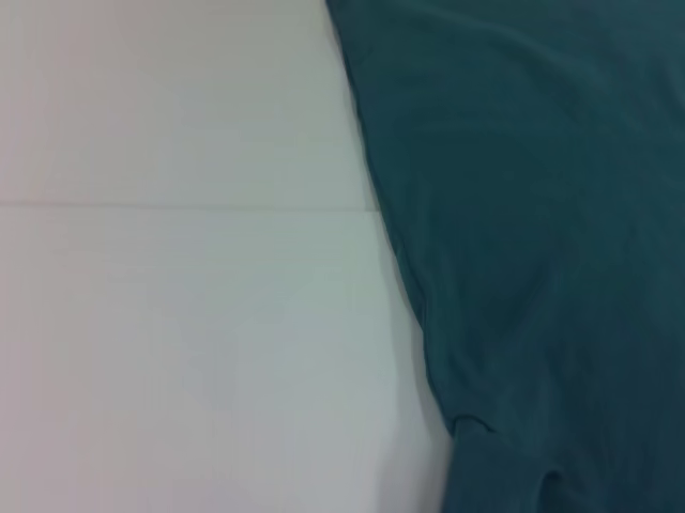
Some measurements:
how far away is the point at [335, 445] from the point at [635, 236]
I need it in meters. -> about 0.193m
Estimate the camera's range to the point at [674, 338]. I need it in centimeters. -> about 28.3cm
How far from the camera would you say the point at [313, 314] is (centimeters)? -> about 26.0cm
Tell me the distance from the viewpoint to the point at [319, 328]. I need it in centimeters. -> about 25.6cm
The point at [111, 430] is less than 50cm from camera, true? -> yes
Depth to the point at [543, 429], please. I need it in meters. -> about 0.237m
